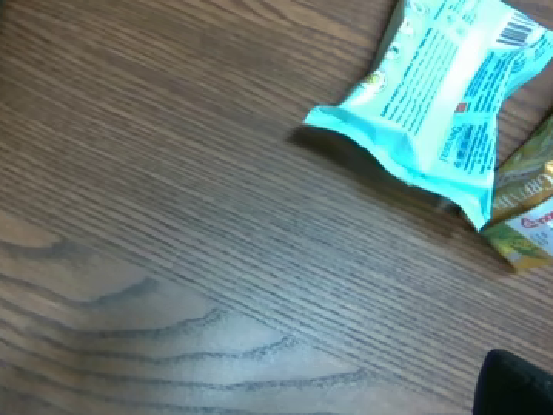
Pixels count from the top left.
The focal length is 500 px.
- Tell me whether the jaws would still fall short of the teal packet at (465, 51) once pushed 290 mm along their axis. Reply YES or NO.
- NO
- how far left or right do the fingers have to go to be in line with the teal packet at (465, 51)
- 11.9 cm to the right
